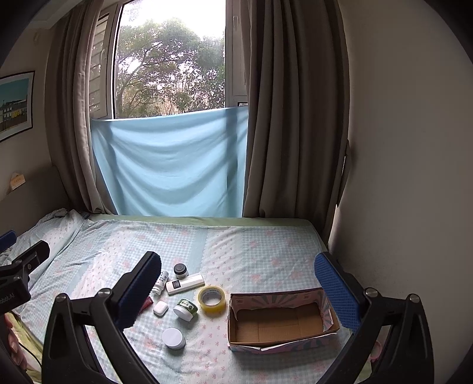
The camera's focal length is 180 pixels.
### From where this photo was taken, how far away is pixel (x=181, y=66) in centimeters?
around 88.8cm

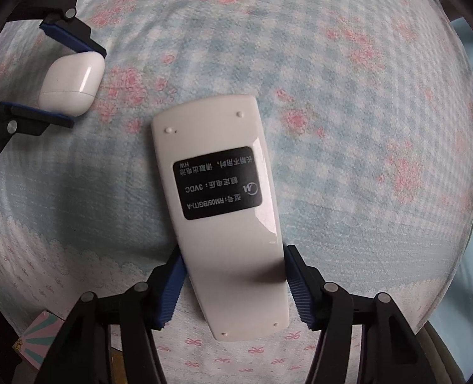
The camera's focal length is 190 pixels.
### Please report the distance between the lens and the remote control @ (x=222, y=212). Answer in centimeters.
around 8.6cm

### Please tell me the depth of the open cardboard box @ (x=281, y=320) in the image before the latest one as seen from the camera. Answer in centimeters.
around 50.3cm

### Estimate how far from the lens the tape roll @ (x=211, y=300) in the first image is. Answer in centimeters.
around 59.4cm

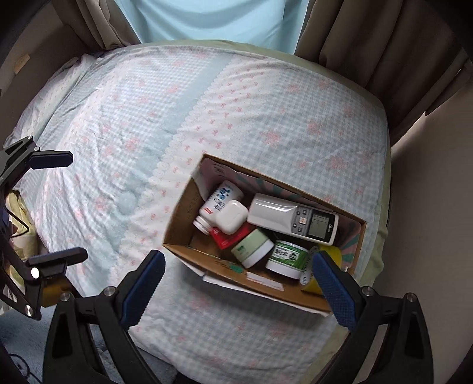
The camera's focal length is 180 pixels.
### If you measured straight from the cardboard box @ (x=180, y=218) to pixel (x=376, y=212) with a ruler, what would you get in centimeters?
around 44.7cm

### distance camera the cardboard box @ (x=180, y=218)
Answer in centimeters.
around 30.3cm

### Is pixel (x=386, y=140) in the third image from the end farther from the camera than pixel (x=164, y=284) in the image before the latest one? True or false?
true

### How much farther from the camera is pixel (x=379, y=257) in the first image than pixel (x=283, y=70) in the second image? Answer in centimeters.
47.8cm

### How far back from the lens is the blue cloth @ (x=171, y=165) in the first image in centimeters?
around 115.8cm

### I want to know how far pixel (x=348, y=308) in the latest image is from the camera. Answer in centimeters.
around 6.1cm

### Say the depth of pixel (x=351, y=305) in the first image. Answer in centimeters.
around 6.5cm

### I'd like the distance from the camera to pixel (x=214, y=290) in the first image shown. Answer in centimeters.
around 61.0cm

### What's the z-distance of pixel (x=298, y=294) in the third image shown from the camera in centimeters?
around 26.3cm

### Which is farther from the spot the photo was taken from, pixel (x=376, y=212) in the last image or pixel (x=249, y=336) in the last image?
pixel (x=376, y=212) in the last image

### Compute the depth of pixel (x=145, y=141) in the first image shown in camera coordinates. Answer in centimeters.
around 107.9cm

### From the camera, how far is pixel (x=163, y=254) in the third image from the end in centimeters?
around 79.1cm

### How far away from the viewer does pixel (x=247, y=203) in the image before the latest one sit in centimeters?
around 8.6cm

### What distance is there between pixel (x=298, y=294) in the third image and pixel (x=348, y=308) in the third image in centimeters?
around 23.3cm

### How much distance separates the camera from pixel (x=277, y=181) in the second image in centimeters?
around 10.0cm

